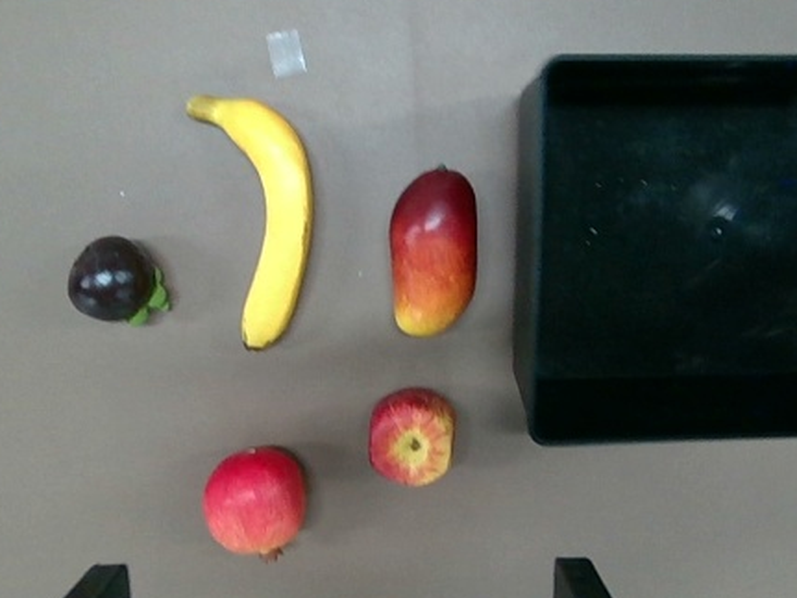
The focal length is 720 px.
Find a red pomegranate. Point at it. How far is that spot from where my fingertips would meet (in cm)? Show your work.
Where the fingertips would meet: at (347, 577), depth ≈ 16.4 cm
Red pomegranate: at (257, 502), depth ≈ 51.6 cm
Forward = object depth - fingertip depth = 51.6 - 16.4 = 35.2 cm
Right of the fingertips ≈ -8.7 cm
Down from the fingertips ≈ 7.9 cm
Total distance = sqrt(forward^2 + right^2 + down^2) = sqrt(35.2^2 + (-8.7)^2 + 7.9^2) = 37.1 cm
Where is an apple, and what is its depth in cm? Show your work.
Position in the image: (413, 434)
Opposite edges: (412, 389), (412, 485)
Span in pixels = 485 - 389 = 96 px
True span ≈ 7.0 cm
Depth = focal length * true span / span in pixels = 720 * 7.0 / 96 = 52.5 cm
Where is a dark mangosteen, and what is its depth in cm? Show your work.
Position in the image: (113, 278)
Opposite edges: (70, 273), (164, 285)
Span in pixels = sqrt((164 - 70)^2 + (285 - 273)^2) = 95 px
True span ≈ 6.5 cm
Depth = focal length * true span / span in pixels = 720 * 6.5 / 95 = 49.3 cm
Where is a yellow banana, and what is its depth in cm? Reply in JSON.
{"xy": [276, 219], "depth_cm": 51.2}
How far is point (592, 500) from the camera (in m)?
0.59
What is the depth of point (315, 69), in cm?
52.3
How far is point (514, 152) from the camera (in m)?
0.53
